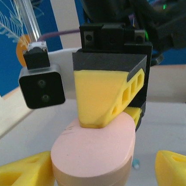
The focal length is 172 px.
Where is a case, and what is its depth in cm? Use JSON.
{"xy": [94, 153], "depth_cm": 8.0}
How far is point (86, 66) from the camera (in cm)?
11.3
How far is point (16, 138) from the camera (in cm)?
62.8
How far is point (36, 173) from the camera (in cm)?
7.0
